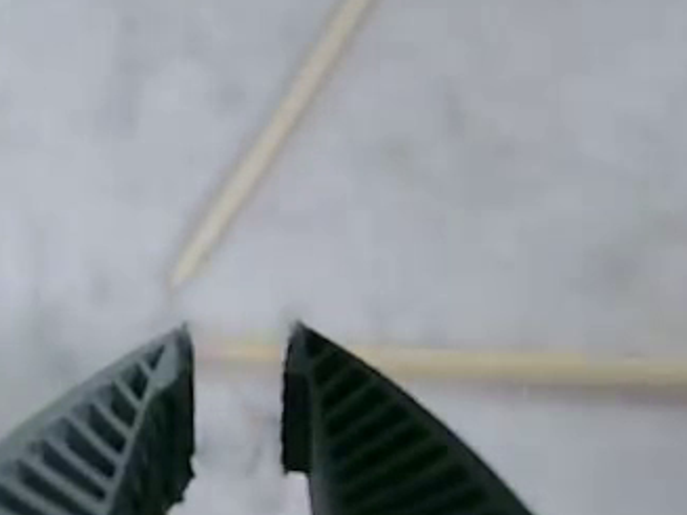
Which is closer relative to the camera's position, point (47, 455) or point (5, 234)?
point (47, 455)

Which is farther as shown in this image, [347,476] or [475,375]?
[475,375]

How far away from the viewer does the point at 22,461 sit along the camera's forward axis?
10.4 cm

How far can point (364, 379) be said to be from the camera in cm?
12.8

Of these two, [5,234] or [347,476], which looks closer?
[347,476]

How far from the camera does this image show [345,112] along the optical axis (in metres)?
0.17

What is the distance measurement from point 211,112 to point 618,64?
70mm

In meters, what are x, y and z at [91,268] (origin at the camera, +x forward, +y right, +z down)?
(0.167, -0.045, 0.002)

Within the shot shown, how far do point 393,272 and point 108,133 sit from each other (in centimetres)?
5.7

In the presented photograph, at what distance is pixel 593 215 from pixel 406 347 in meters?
0.04

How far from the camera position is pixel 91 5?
174mm

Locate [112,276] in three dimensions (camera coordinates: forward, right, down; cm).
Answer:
(16.7, -4.1, 0.4)

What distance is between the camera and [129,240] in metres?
0.17

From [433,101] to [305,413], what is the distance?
0.218ft

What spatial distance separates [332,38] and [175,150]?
3.5 centimetres

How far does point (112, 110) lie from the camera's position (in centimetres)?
17.1

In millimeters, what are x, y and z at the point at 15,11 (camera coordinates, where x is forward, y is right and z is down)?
(175, -63, -47)

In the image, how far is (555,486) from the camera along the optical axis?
16.0 cm

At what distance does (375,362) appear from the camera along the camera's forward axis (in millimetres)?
163

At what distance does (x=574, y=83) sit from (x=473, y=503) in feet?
0.29

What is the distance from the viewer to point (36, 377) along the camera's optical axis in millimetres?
165
